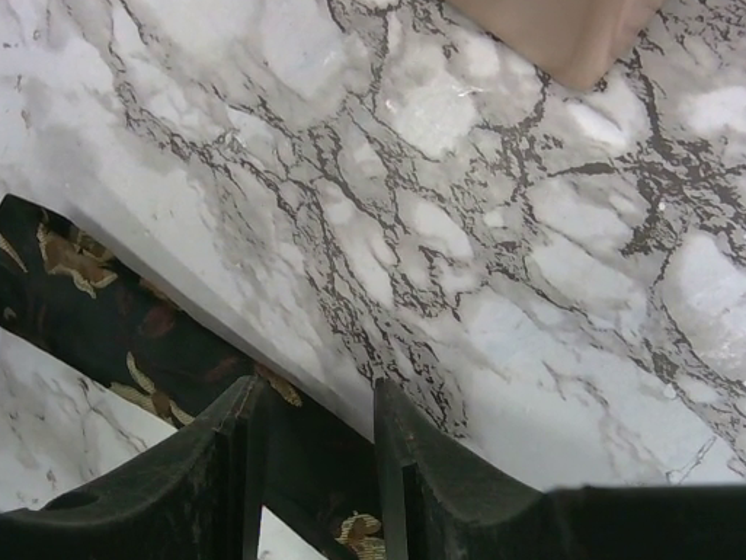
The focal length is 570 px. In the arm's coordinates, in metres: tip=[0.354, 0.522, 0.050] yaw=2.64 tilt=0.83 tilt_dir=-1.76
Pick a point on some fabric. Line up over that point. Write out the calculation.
Fabric: pixel (37, 275)
Going straight down, the gripper lands at: (349, 373)
Offset right in the image ≈ -0.092 m
Offset up in the image ≈ 0.031 m
Image right, in the arm's axes = (cos(yaw), sin(yaw)) = (cos(2.64), sin(2.64)) = (-0.877, 0.481)
Image up, in the arm's axes = (-sin(yaw), cos(yaw)) = (-0.481, -0.877)
Move = offset right · image right + offset up · image up = -0.092 · (-0.877, 0.481) + 0.031 · (-0.481, -0.877) = (0.066, -0.071) m
Target = tip + move = (0.354, 0.522) + (0.066, -0.071) = (0.420, 0.451) m
Distance to move = √(0.066² + (-0.071)²) = 0.097 m
Lined up before moving (within 0.02 m)? 0.097 ≥ 0.02, so no
